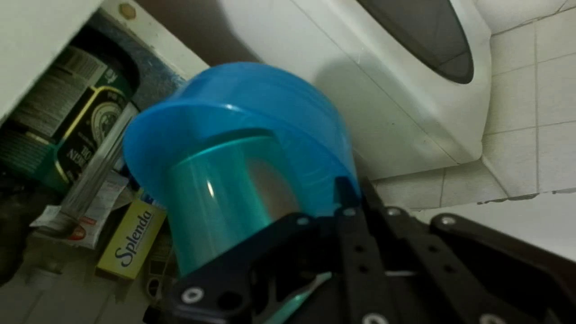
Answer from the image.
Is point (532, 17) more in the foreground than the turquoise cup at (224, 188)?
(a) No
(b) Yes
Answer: a
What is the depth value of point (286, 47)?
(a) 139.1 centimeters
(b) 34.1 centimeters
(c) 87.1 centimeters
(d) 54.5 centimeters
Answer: b
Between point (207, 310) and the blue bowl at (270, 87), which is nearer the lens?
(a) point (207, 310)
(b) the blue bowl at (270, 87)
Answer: a
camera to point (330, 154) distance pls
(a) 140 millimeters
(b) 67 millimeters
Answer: a
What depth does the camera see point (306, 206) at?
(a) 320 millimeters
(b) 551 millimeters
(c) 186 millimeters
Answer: c
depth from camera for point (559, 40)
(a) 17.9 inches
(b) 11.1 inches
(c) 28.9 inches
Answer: a
